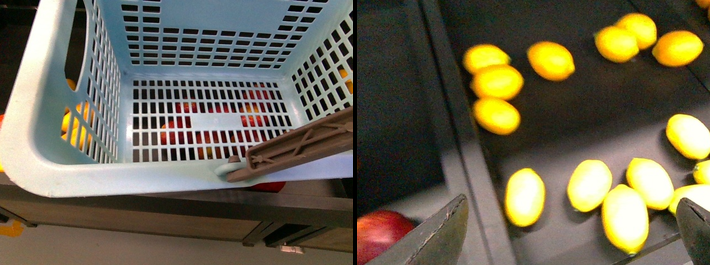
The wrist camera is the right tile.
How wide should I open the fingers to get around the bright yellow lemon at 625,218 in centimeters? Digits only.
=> 5.9
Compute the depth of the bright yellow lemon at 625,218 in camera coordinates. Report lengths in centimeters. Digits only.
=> 30.5
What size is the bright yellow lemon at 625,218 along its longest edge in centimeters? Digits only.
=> 8.8
